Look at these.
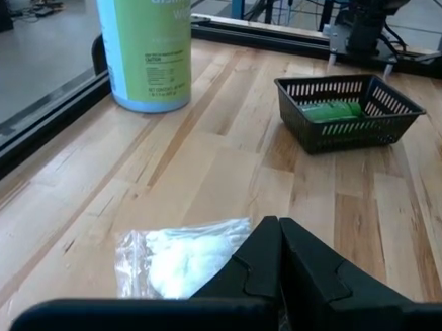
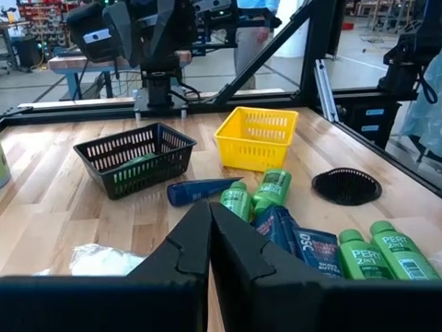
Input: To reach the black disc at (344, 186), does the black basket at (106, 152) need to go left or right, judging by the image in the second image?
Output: Right
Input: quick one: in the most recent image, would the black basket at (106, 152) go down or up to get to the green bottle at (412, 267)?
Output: Down
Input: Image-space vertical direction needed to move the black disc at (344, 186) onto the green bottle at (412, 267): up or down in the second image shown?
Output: Down
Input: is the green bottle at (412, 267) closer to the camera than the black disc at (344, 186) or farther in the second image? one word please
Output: Closer
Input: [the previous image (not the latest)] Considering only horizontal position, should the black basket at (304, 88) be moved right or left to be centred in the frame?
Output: Left
